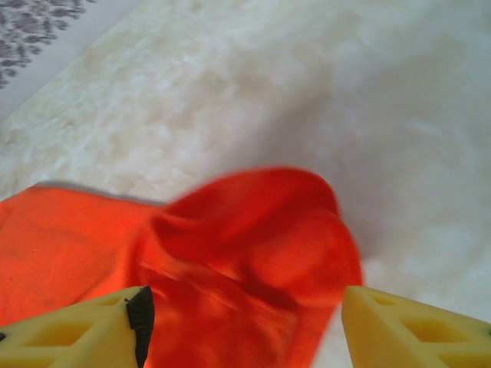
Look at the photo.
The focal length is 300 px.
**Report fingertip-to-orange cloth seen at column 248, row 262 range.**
That's about 10 centimeters.

